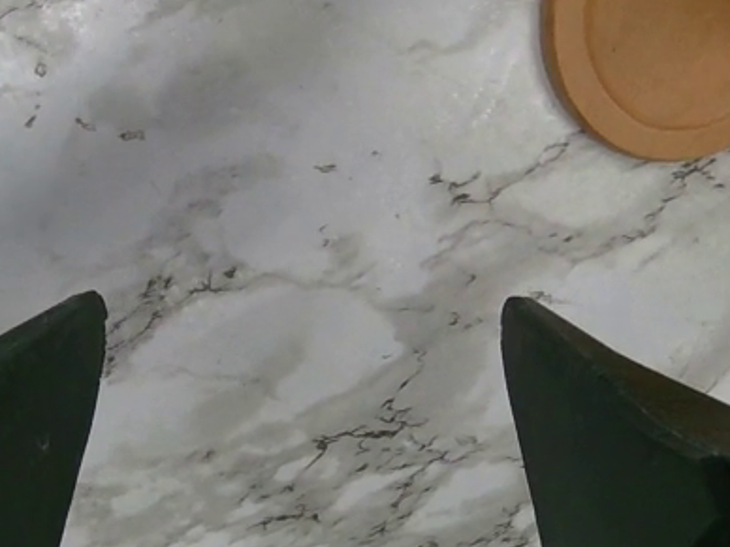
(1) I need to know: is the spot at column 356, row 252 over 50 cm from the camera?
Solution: no
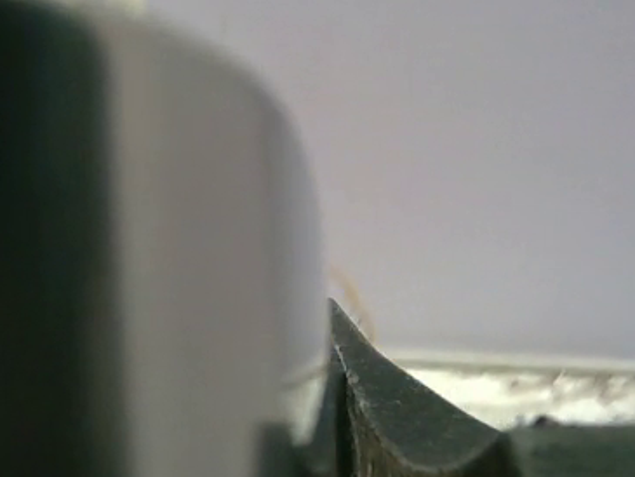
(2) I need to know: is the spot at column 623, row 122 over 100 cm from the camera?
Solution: no
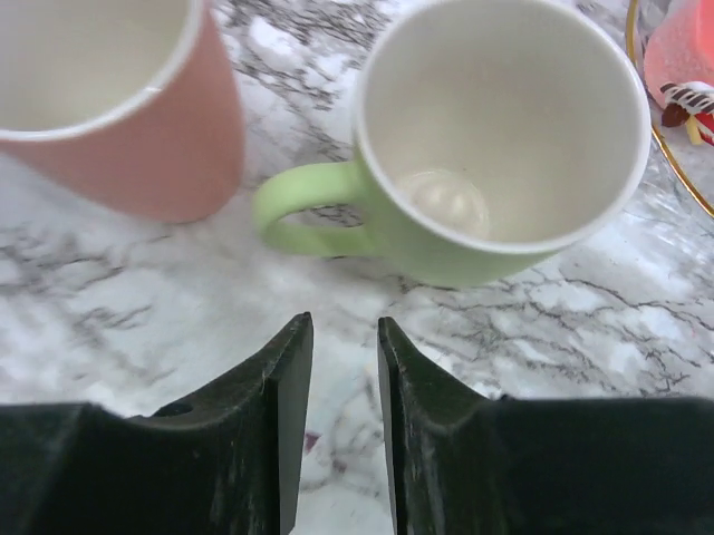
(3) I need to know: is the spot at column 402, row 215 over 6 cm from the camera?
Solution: yes
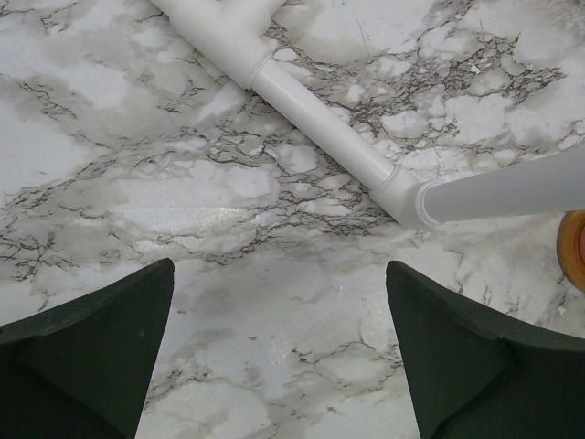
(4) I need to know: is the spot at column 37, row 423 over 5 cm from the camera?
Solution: yes
